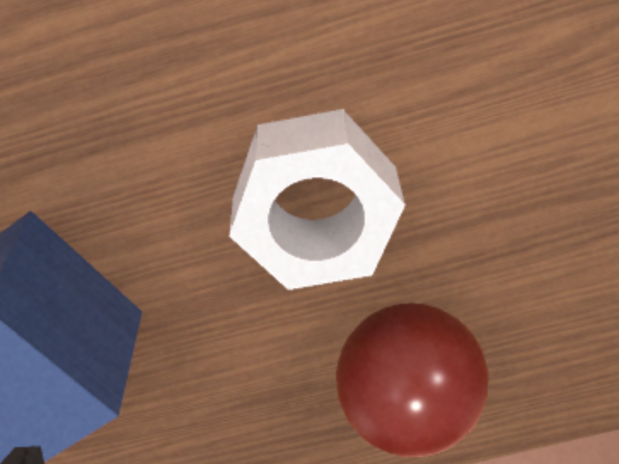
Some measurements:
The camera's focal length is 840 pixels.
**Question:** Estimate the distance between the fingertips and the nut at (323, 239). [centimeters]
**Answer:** about 9.0 cm

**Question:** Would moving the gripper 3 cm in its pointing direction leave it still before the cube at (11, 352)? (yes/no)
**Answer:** yes

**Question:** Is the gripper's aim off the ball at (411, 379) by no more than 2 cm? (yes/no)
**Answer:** no

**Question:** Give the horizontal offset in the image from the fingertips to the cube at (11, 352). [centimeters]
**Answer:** 7.5 cm to the left

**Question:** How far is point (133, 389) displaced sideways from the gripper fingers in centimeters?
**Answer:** 6.0 cm to the left

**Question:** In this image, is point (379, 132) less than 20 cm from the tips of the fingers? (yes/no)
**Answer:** yes

